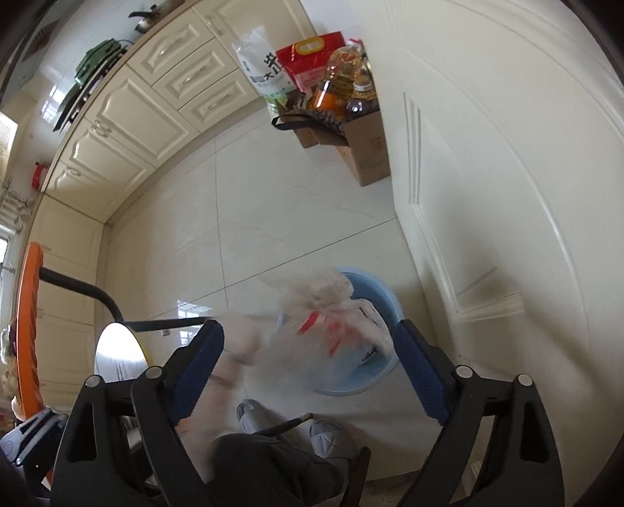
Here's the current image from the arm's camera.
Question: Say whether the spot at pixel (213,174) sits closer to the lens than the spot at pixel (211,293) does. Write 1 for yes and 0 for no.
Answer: 0

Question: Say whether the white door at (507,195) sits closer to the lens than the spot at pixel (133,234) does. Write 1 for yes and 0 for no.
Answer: 1

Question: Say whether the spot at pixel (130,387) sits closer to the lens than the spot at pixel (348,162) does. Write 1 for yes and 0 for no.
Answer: 1

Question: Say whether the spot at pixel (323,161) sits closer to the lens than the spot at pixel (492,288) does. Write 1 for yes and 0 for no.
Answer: 0

